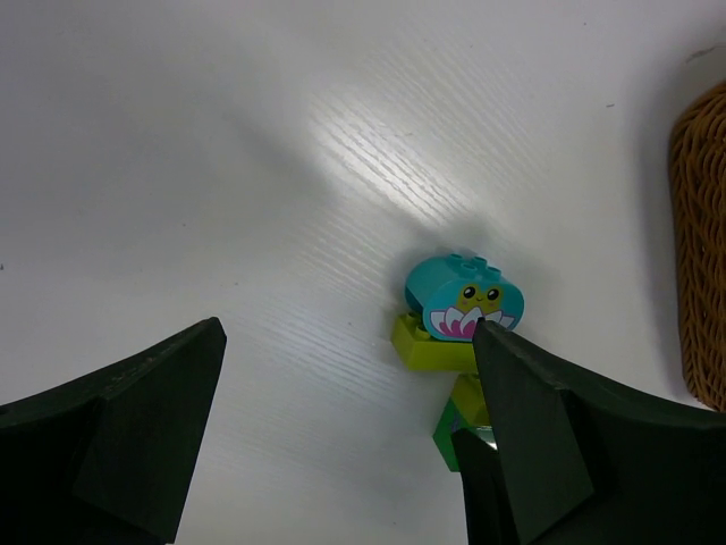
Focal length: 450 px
[request] How far is the wicker tray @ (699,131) from the end effector fingertips? In millimeters, please. Number only.
[reply] 244
[request] Which way is the green lego @ (422,352) from the fingertips, left or right, and how far? In millimeters, please. Number only. Positive means right.
[reply] 38
[request] How deep is the green lego @ (422,352) relative to the fingertips, in the gripper's pointing direction? In millimeters, please. Number only.
[reply] 44
